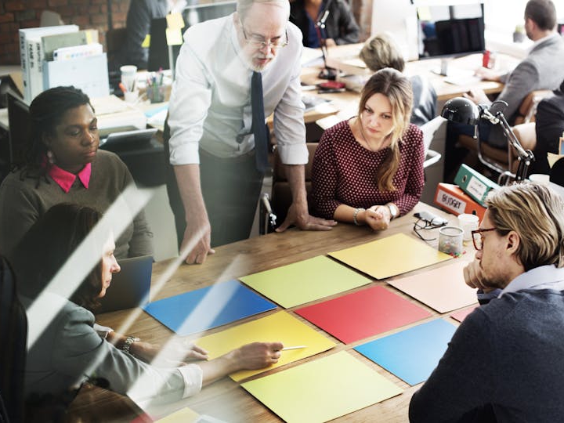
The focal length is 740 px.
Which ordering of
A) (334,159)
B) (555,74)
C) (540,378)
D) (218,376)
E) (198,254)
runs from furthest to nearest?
(555,74)
(334,159)
(198,254)
(218,376)
(540,378)

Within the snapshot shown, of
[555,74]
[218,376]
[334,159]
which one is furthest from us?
[555,74]

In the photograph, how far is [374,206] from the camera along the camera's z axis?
7.97 feet

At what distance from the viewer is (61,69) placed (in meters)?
1.75

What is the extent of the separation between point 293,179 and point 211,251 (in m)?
0.49

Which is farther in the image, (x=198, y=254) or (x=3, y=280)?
(x=198, y=254)

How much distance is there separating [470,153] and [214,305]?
2.53 m

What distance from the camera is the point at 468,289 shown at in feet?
6.51

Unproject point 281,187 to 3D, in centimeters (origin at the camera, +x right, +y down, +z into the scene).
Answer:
(0, -8, 254)

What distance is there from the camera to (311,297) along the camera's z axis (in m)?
1.93

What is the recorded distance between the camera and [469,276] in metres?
1.71

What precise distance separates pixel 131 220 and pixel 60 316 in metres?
0.36

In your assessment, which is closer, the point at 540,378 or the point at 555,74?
the point at 540,378

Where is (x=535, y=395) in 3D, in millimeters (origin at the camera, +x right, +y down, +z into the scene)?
(462, 336, 1342)

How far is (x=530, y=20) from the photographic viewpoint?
13.3 ft

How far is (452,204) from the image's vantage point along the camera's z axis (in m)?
2.52

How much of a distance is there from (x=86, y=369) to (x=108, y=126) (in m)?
0.67

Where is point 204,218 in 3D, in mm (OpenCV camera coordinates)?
(-225, 19, 2147)

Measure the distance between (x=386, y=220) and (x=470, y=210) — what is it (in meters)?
0.33

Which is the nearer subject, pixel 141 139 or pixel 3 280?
pixel 3 280

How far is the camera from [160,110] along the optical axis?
100 inches

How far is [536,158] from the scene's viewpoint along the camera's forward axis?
10.6 feet

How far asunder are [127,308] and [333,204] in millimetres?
863
